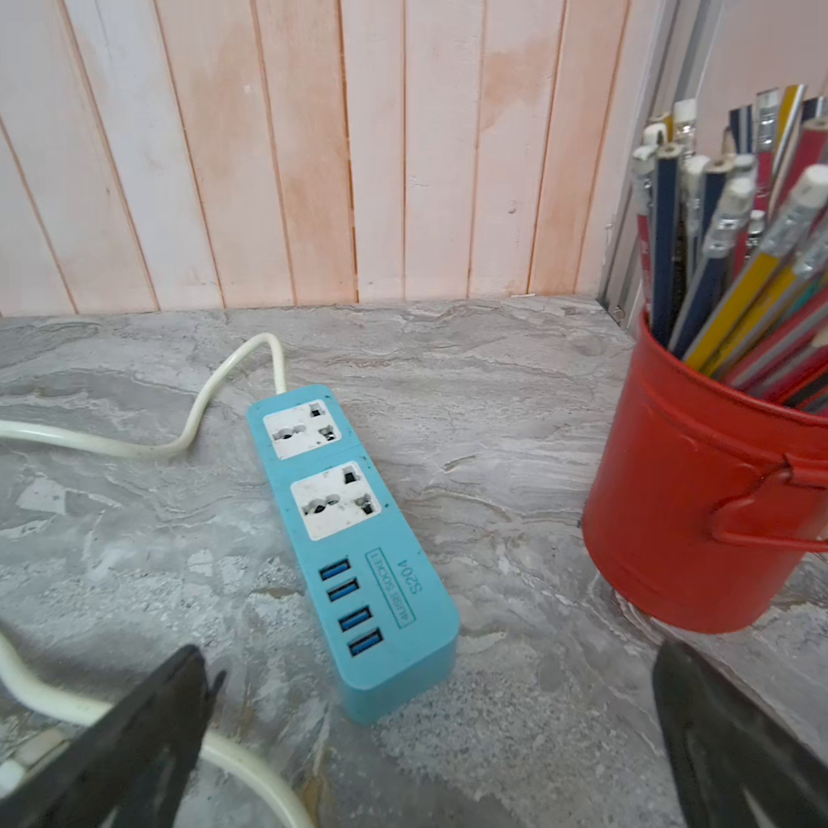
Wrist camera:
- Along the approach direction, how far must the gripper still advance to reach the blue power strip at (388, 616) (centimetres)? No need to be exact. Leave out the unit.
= 7
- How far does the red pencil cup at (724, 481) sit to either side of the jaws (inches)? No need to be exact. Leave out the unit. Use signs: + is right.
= 4
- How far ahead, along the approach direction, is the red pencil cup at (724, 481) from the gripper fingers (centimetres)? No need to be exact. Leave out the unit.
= 8
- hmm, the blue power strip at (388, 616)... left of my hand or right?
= left
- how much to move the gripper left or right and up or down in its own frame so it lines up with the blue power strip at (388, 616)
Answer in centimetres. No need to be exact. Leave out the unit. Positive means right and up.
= [-2, -6]
